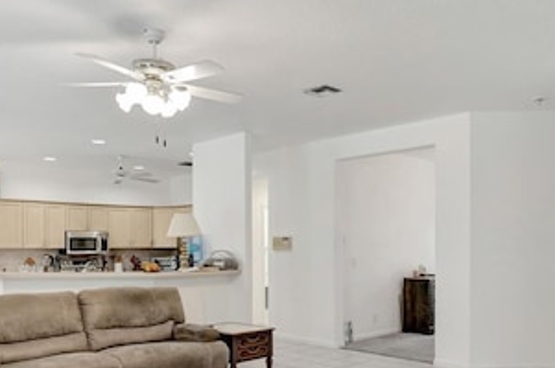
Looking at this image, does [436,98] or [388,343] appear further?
[388,343]

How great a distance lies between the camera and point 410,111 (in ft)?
19.2

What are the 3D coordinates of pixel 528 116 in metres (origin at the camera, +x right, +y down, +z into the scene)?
(2.64, -0.67, 5.80)

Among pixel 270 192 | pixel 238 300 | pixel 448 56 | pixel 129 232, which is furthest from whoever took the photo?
pixel 129 232

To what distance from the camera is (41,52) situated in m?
4.05

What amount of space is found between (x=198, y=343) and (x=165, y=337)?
0.40 m

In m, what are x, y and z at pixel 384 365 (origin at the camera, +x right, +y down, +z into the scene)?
(1.22, 2.06, 5.85)

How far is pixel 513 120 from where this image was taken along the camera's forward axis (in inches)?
229

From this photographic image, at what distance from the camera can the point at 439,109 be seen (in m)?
5.78

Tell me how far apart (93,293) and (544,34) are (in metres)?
4.09

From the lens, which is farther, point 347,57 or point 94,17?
point 347,57

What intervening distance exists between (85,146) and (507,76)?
550cm

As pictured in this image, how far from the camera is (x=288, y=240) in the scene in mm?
7670

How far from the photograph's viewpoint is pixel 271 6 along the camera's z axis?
11.0ft

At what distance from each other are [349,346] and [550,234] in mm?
2846

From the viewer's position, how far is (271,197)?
26.3ft

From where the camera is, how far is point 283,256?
305 inches

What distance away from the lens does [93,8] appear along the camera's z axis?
10.9 feet

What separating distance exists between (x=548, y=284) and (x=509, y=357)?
2.90ft

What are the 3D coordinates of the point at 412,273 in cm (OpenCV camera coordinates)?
(215, 145, 846)

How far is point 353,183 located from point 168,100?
4.54m

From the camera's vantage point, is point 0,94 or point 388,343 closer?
point 0,94

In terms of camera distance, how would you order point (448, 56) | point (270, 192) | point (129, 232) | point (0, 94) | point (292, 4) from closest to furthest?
point (292, 4)
point (448, 56)
point (0, 94)
point (270, 192)
point (129, 232)
